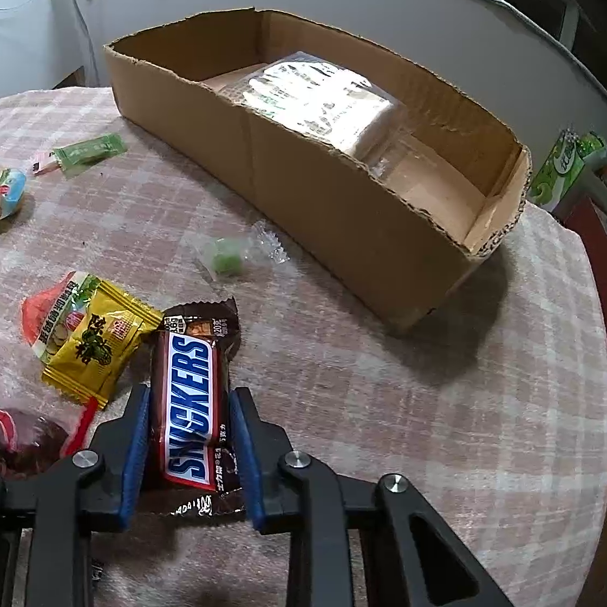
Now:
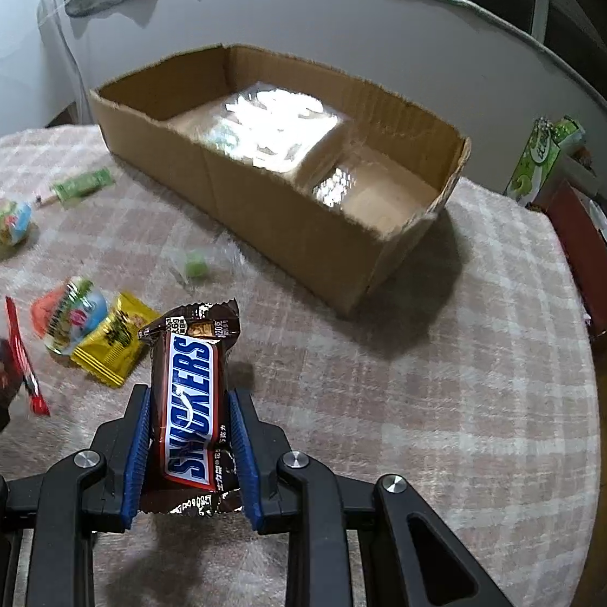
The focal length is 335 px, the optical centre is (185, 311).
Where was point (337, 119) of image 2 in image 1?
[387, 102]
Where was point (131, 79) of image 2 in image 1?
[152, 35]
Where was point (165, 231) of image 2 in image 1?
[187, 212]
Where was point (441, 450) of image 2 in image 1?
[479, 491]
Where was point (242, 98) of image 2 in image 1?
[281, 66]
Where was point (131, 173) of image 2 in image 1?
[148, 141]
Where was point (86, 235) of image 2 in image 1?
[91, 211]
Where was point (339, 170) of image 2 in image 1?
[386, 159]
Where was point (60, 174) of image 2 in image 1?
[64, 138]
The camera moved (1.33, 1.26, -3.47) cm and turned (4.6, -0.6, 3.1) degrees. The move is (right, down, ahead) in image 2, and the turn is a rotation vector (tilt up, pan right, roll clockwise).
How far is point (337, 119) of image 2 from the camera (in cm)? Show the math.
In image 1: (387, 102)
Lens distortion: too large to triangulate
Depth ≈ 19.5 cm
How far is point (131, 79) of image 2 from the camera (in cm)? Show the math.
In image 1: (152, 35)
Lens distortion: too large to triangulate
Depth ≈ 24.0 cm
